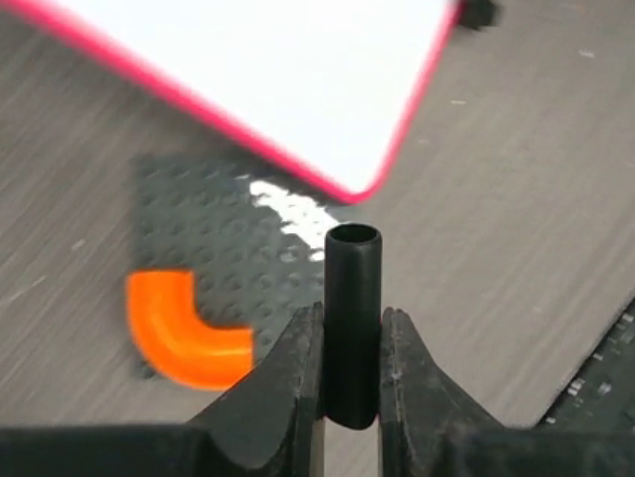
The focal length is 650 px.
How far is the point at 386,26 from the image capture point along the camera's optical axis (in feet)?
1.090

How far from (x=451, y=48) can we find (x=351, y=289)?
0.316 m

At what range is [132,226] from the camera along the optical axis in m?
0.374

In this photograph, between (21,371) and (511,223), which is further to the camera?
(511,223)

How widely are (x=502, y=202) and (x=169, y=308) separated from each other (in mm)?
213

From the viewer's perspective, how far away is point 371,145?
0.356 metres

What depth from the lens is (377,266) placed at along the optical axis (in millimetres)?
122

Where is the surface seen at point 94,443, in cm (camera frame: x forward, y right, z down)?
(3.4, -1.2, 1.1)

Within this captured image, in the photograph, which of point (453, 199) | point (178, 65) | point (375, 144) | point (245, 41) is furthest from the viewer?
point (453, 199)

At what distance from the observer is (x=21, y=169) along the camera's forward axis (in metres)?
0.367

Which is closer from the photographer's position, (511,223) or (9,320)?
(9,320)

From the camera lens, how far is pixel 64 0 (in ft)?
0.671

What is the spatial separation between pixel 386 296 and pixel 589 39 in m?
0.215

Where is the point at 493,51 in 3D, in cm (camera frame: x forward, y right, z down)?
(40.3, 11.2, -11.8)

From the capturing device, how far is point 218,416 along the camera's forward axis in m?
0.085

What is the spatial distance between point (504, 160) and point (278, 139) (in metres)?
0.172

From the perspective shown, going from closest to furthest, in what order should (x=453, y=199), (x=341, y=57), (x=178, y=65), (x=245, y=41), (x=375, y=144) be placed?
(x=178, y=65)
(x=245, y=41)
(x=341, y=57)
(x=375, y=144)
(x=453, y=199)

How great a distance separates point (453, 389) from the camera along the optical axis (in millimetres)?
94

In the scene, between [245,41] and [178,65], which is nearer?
[178,65]

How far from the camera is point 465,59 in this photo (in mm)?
401

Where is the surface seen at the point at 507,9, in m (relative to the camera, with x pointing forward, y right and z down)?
(0.404, 0.121, -0.145)

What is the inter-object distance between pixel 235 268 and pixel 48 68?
0.152 meters

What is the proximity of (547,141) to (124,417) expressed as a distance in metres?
0.309
